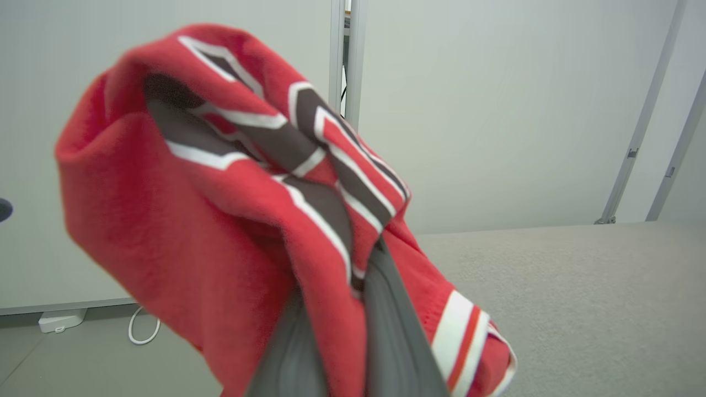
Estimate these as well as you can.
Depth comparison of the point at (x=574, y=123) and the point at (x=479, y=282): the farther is the point at (x=574, y=123).
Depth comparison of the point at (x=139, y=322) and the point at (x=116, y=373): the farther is the point at (x=139, y=322).
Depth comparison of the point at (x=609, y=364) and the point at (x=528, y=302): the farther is the point at (x=528, y=302).
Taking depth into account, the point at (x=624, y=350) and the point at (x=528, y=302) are 9.9 cm apart.
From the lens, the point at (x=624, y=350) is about 26.8 cm away.
